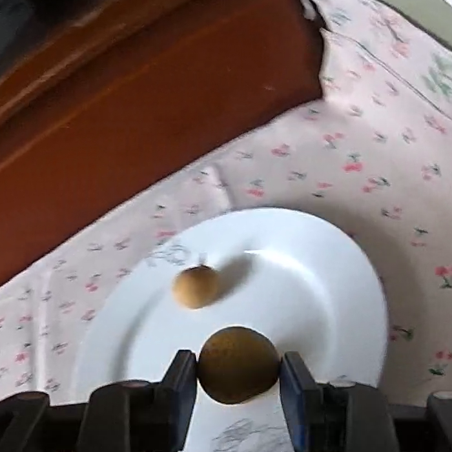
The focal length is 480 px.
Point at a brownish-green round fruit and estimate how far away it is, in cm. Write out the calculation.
Location: (236, 358)
Edge pixels: (220, 330), (253, 396)
Apparent span = √((253 − 220)² + (396 − 330)²) = 74 px
Real span ≈ 2.2 cm
Depth = focal length × real span / apparent span = 480 × 2.2 / 74 = 14.3 cm
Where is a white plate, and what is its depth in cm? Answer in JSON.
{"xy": [297, 279], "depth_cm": 28.6}
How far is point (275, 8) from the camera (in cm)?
34.1
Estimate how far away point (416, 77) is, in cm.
25.6
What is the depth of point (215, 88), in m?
0.375
